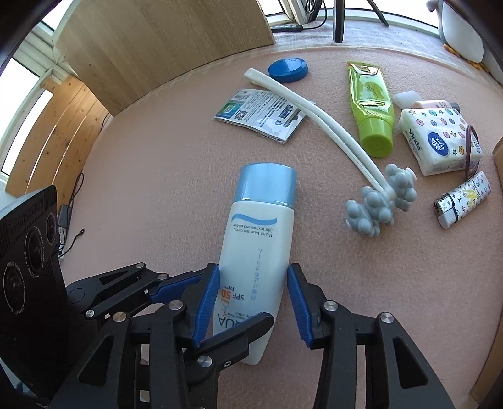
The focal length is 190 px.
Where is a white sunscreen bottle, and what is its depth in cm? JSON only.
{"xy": [257, 249], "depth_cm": 11.7}
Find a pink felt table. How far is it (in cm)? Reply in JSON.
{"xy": [157, 163], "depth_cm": 23.4}
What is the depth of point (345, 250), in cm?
12.1
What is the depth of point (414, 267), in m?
0.096
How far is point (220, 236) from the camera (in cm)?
16.2
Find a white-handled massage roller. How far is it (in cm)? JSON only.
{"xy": [374, 205], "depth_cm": 8.3}
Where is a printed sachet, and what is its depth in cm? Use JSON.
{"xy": [261, 113], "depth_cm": 17.6}
